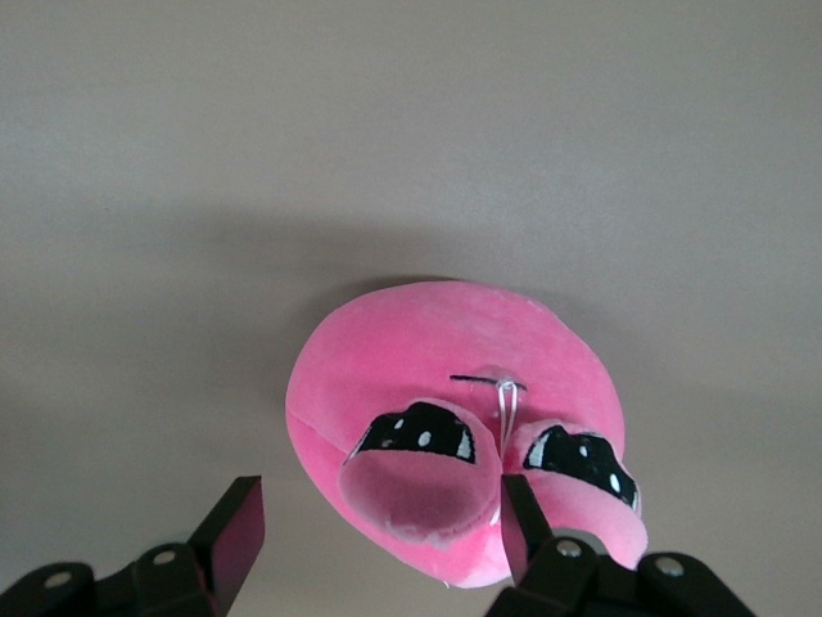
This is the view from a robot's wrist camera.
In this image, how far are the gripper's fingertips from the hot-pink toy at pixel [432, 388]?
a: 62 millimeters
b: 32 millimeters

a

